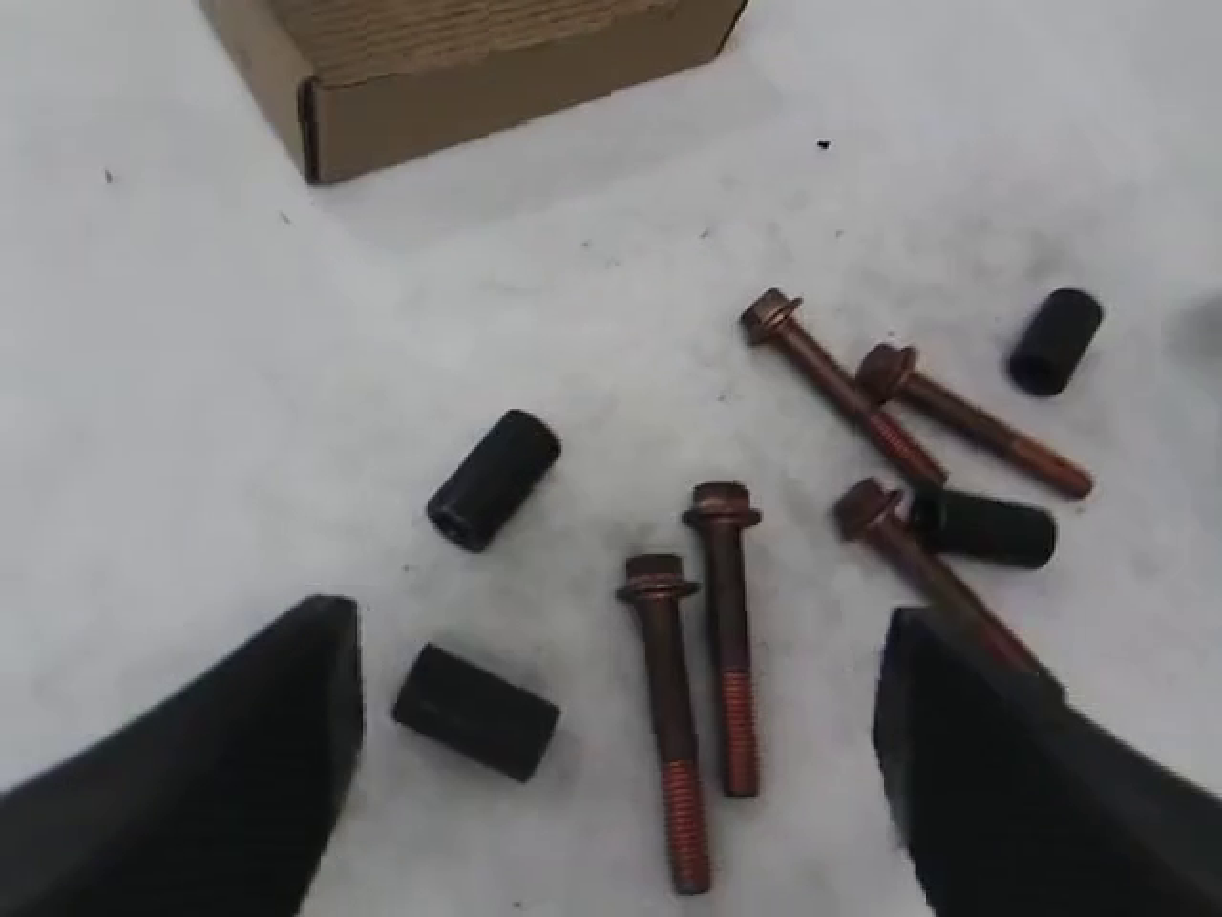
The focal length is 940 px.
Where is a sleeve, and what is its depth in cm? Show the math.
Pixel: (480, 713)
Edge pixels: (407, 678), (545, 748)
Apparent size = sqrt((545 - 407)^2 + (748 - 678)^2) = 155 px
Physical size ≈ 3.4 cm
Distance = focal length * physical size / apparent size = 940 * 3.4 / 155 = 20.6 cm
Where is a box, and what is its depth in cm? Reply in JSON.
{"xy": [480, 79], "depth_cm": 26.0}
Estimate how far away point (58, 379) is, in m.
0.23
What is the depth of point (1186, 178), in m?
0.36
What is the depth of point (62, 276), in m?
0.24
